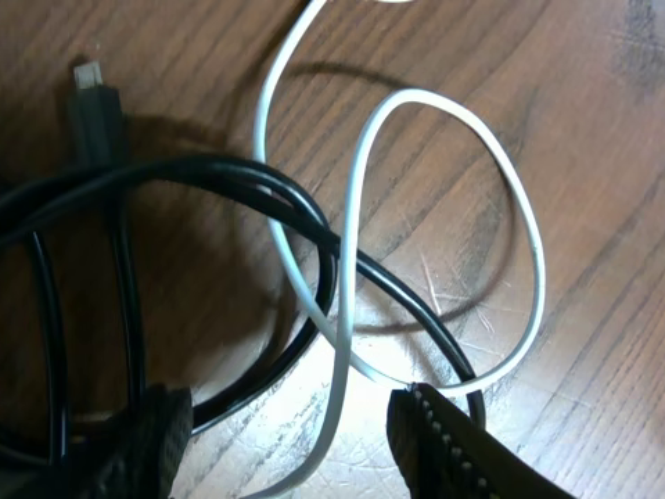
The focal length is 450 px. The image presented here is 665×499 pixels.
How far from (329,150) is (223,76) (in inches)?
1.33

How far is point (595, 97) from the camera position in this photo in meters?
0.16

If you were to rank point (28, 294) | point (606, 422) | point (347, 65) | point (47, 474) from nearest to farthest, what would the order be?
point (47, 474)
point (28, 294)
point (347, 65)
point (606, 422)

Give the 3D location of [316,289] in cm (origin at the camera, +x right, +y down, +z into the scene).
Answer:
(-0.5, 1.1, 12.8)

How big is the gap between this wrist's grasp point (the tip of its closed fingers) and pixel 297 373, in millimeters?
34

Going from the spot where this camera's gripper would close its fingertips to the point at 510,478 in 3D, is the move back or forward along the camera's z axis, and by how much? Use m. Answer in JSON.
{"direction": "back", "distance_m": 0.033}

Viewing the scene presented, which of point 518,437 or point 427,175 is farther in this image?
point 518,437

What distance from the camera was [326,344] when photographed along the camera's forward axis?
0.13 m

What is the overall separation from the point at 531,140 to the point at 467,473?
0.381 ft

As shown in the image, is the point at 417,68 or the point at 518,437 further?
the point at 518,437

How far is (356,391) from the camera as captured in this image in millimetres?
137

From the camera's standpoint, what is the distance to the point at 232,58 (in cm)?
11.2

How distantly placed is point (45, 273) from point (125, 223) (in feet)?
0.07

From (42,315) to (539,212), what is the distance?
5.92 inches

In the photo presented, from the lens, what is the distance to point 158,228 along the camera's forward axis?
110 millimetres

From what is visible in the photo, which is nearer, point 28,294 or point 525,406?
point 28,294

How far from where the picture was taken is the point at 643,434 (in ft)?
0.63

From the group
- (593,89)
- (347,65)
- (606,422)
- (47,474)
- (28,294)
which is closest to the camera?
(47,474)

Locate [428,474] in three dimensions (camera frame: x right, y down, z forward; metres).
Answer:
(0.018, 0.042, 0.085)

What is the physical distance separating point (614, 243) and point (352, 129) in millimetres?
111

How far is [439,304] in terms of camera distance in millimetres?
145

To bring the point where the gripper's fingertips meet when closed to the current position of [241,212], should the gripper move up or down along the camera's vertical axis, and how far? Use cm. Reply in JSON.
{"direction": "up", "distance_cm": 4.4}

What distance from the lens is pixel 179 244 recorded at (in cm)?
11.2

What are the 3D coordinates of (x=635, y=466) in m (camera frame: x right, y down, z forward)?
(0.122, 0.088, 0.191)

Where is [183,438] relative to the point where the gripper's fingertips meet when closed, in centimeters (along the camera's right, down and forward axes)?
(-2.6, 1.1, 0.8)

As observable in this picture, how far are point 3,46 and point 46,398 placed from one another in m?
0.08

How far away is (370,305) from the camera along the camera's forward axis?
0.446 ft
